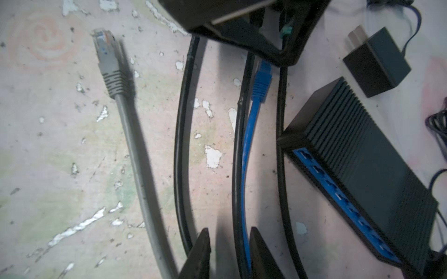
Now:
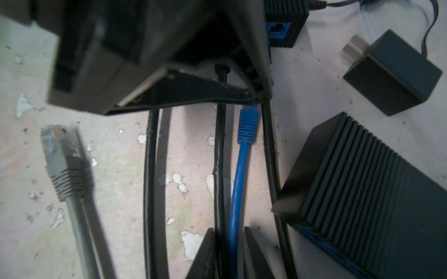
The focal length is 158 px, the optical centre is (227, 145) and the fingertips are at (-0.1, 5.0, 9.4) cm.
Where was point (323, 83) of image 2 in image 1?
[327, 60]
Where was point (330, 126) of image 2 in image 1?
[329, 87]
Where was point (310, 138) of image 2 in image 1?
[312, 97]
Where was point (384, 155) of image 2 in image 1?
[361, 114]
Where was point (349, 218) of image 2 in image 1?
[333, 145]
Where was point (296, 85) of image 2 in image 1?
[308, 56]
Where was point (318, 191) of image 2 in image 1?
[317, 122]
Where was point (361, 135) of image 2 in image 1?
[350, 97]
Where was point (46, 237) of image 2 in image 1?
[92, 126]
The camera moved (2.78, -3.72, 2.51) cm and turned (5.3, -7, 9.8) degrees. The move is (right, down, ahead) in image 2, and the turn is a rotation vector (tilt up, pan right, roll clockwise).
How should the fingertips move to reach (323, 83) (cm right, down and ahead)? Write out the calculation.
In image 1: (327, 60)
Lens distortion: small, but non-square pixels can throw off triangulation
Depth by eye ≈ 13.3 cm
Right of the camera ≈ 8.1 cm
Down from the camera ≈ -5.0 cm
From the fingertips = (right, down, depth) − fingertips = (8.1, -5.0, 13.3) − (-0.1, 5.0, 9.4) = (8.2, -10.0, 3.9) cm
If I closed now, would that point be between the fingertips? no
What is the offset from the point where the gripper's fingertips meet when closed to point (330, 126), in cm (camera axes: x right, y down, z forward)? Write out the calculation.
In image 1: (329, 87)
Lens distortion: small
Without the rotation = (329, 87) rotated by (-5.3, 7, -9.8) degrees = (343, 80)
Disparity in y = 80 − 126 = -46 px
Pixels from centre = 80 − 145 = -65 px
Depth = (focal length × move down − pixels from centre × move ahead) / disparity = (158 × (-3.72) − (-65) × 2.51) / (-46) = (-587.76 − (-163.15)) / (-46) = -424.61 / (-46) = 9.2 cm
Right of the camera = (x − centre x) × depth / focal length = (330 − 227) × 9.2 / 158 = 6.0 cm
Down from the camera = (y − centre y) × depth / focal length = (126 − 145) × 9.2 / 158 = -1.1 cm
From the fingertips = (right, down, depth) − fingertips = (6.0, -1.1, 9.2) − (-0.1, 5.0, 9.4) = (6.1, -6.1, -0.2) cm
If I closed now, would that point be between the fingertips? no
